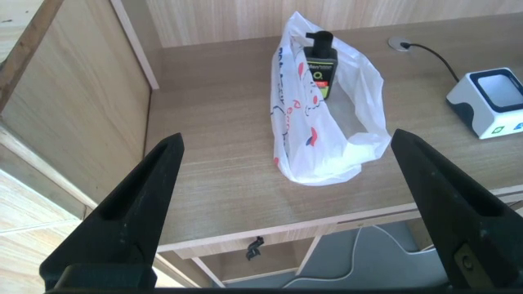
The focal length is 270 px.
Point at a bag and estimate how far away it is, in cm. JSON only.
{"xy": [325, 144], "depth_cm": 32.7}
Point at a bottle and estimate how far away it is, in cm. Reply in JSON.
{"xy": [320, 53], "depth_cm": 44.3}
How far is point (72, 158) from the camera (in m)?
0.269
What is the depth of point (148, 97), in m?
0.534
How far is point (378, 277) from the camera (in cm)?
97.5
